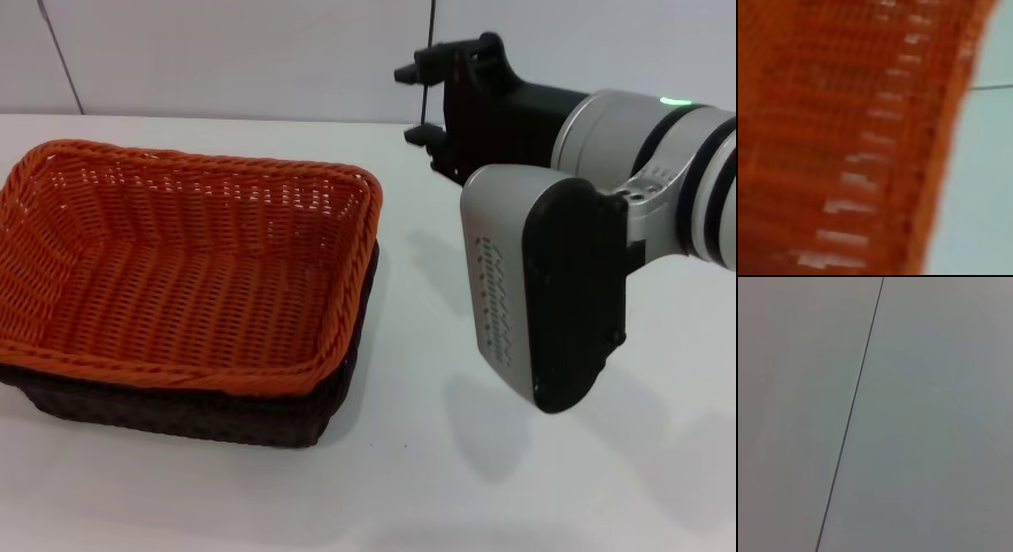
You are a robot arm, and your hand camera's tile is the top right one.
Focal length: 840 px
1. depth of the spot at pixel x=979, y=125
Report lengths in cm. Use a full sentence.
The depth of the spot at pixel x=979, y=125 is 65.2 cm.
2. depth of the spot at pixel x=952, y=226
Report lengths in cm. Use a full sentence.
The depth of the spot at pixel x=952, y=226 is 61.8 cm.
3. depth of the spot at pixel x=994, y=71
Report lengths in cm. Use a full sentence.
The depth of the spot at pixel x=994, y=71 is 67.7 cm.
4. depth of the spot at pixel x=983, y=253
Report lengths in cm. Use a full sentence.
The depth of the spot at pixel x=983, y=253 is 59.6 cm.
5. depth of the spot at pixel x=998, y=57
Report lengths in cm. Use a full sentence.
The depth of the spot at pixel x=998, y=57 is 68.2 cm.
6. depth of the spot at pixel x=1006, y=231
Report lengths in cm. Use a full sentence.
The depth of the spot at pixel x=1006, y=231 is 59.5 cm.
